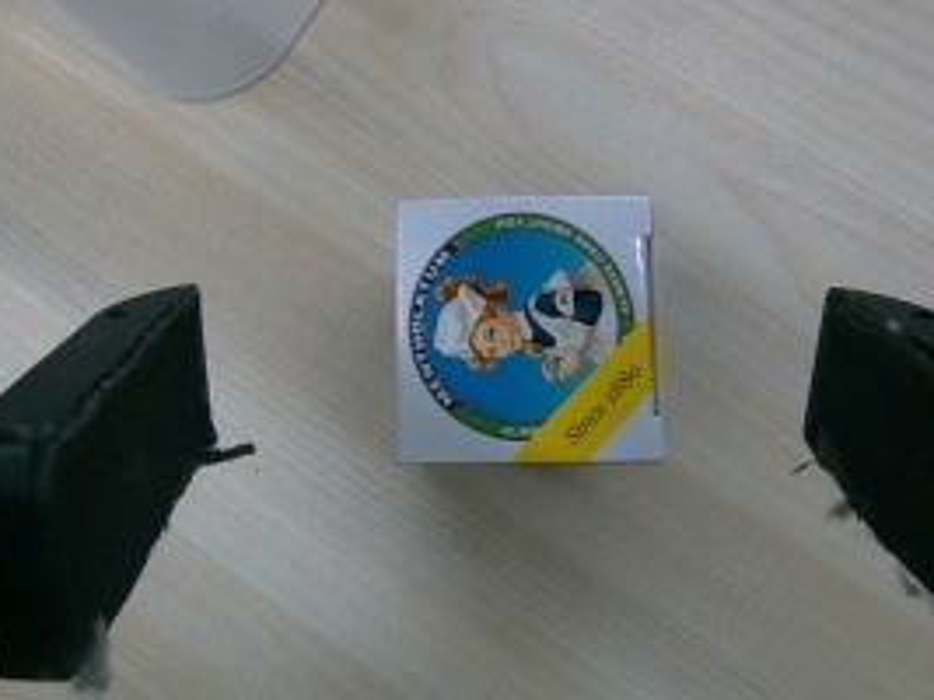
### What's the actual width across the small Mentholatum box at (522,271), in mm? Digits only.
42

### How far back from the lens is the small Mentholatum box at (522,271), in mm? Digits only.
127

